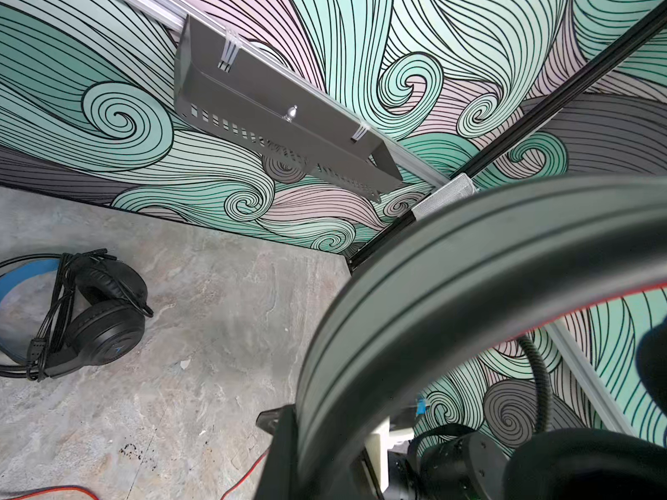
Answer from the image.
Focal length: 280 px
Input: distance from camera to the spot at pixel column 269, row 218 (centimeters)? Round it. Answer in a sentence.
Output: The spot at pixel column 269, row 218 lies at roughly 77 centimeters from the camera.
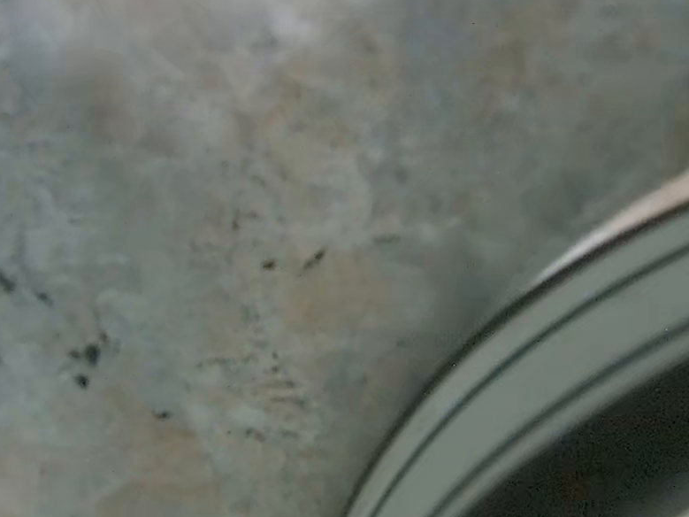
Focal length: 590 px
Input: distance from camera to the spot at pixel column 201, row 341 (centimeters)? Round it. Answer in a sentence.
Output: The spot at pixel column 201, row 341 lies at roughly 7 centimeters from the camera.
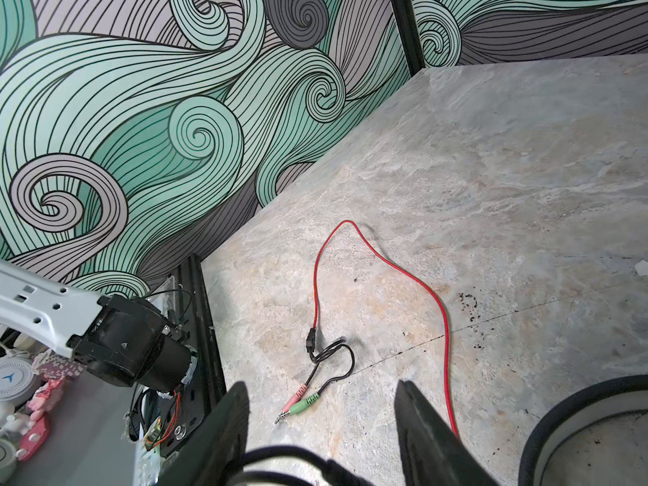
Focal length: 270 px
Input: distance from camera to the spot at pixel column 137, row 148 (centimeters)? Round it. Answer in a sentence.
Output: The spot at pixel column 137, row 148 lies at roughly 54 centimeters from the camera.
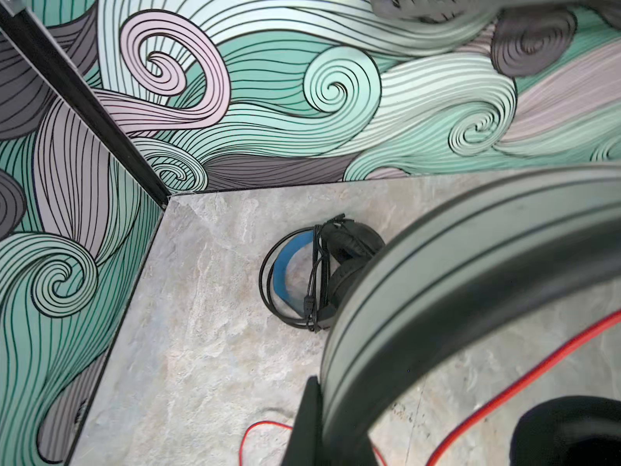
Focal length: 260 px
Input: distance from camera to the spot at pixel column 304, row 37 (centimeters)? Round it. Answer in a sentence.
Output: The spot at pixel column 304, row 37 lies at roughly 42 centimeters from the camera.
